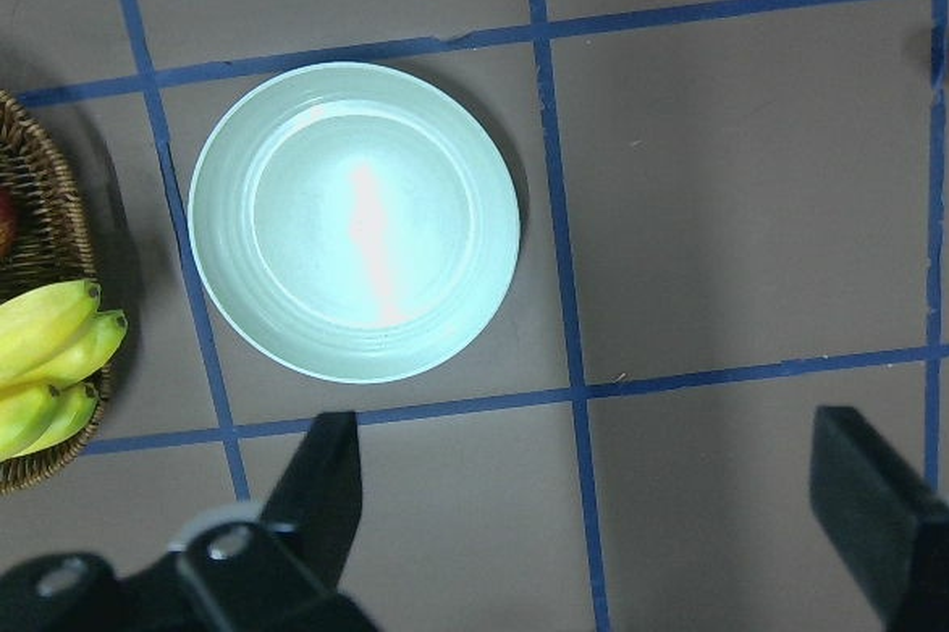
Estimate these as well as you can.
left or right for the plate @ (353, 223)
left
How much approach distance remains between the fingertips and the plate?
31.4 cm
